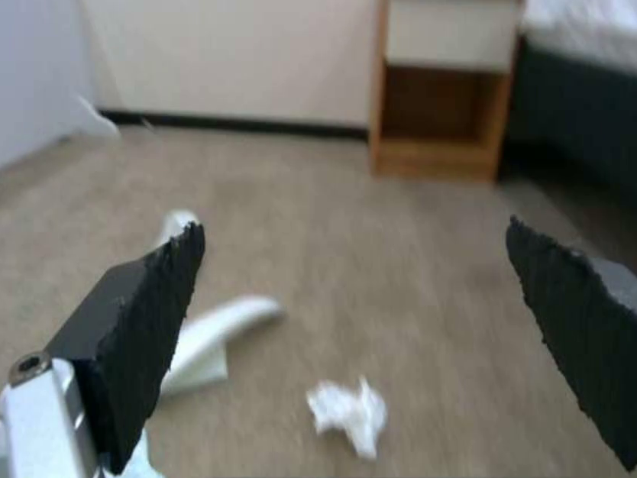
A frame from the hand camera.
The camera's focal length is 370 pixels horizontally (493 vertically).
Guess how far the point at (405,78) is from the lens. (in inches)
53.0
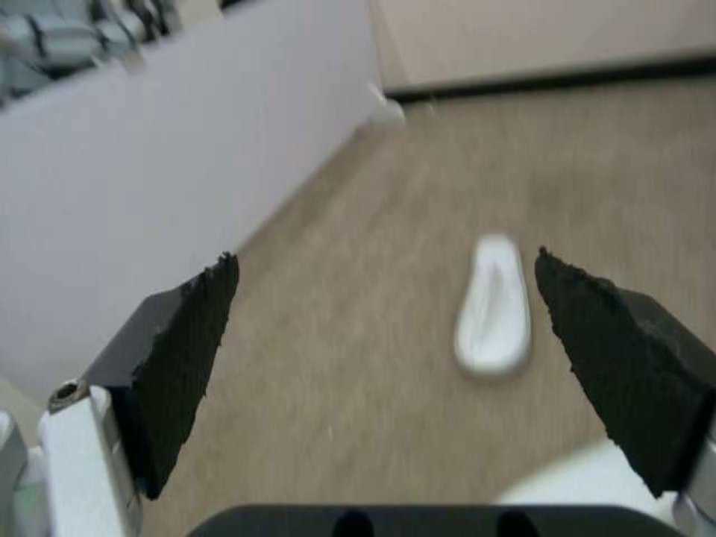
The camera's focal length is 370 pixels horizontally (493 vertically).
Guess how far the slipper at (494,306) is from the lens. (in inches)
22.7
